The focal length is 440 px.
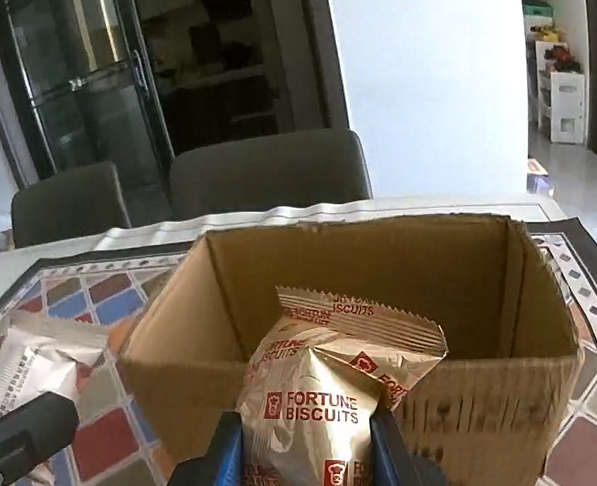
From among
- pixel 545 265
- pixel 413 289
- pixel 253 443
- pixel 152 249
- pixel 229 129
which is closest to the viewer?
pixel 253 443

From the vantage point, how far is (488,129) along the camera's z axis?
1.315m

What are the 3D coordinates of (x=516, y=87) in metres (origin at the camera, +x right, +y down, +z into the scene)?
(0.693, -0.525, 1.226)

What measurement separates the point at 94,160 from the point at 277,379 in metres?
1.985

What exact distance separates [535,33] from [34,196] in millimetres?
3887

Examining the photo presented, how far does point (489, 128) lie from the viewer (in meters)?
1.312

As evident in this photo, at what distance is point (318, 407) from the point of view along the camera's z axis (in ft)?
0.309

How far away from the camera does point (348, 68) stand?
1309 mm

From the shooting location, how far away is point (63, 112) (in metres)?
1.715

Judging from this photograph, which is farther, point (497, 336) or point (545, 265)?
point (497, 336)

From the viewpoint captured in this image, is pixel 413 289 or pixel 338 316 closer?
pixel 338 316

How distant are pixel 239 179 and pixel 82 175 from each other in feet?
1.454

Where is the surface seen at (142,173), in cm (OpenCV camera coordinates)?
(-67.7, -31.7, 180.2)

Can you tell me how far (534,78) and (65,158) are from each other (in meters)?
3.566

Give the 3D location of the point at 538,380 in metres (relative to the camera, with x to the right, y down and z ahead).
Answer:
(0.102, 0.055, 0.157)

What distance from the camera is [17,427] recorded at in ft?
0.299

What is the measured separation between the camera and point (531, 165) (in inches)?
78.07

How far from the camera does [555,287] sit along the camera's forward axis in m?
0.196

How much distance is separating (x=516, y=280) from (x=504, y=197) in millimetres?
432

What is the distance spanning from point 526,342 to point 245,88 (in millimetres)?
3421

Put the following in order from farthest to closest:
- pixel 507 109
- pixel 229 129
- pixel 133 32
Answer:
1. pixel 229 129
2. pixel 133 32
3. pixel 507 109

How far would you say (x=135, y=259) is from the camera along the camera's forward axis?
68.6 centimetres

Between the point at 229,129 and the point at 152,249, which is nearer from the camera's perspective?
the point at 152,249
